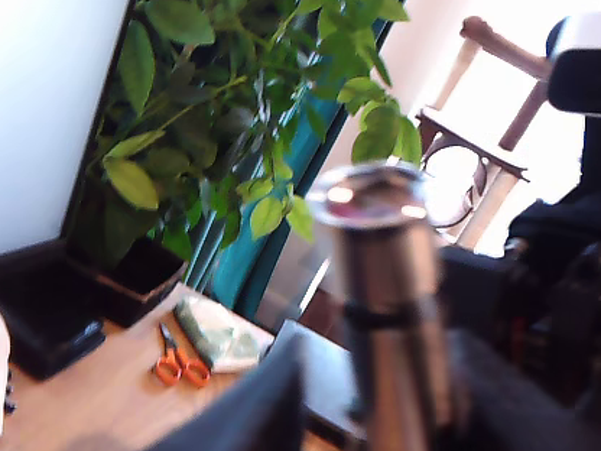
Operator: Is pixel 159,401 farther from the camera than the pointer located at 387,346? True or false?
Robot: true
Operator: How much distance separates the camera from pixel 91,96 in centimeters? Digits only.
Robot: 48
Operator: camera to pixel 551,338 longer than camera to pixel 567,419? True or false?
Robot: true
